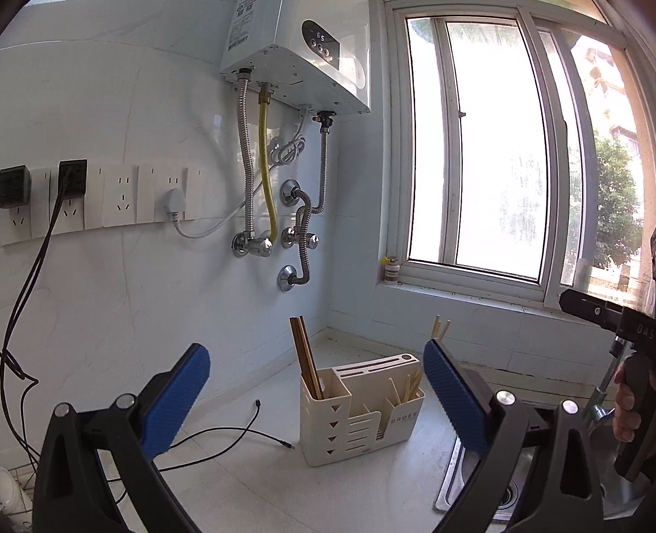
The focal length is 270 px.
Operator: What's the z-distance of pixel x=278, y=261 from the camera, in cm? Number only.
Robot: 61.3
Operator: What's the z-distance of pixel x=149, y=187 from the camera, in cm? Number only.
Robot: 31.6
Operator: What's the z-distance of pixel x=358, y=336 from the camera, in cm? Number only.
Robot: 81.9
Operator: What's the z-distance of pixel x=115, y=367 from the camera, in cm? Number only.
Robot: 29.8
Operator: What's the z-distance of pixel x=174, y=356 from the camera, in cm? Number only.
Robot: 40.1
